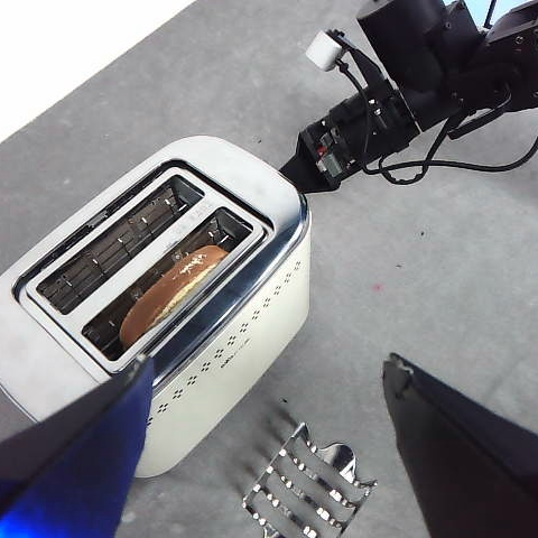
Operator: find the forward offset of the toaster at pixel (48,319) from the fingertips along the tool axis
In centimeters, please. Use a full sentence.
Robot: The approach depth from the fingertips to the toaster at pixel (48,319) is about 20.7 cm.
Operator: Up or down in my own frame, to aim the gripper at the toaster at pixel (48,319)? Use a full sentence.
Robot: To aim directly at the toaster at pixel (48,319), the end effector must shift, in its own frame, down.
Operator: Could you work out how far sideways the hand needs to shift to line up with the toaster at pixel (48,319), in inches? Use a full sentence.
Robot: Centering the tool tip on the toaster at pixel (48,319) calls for a sideways translation of 6.1 in to the left.
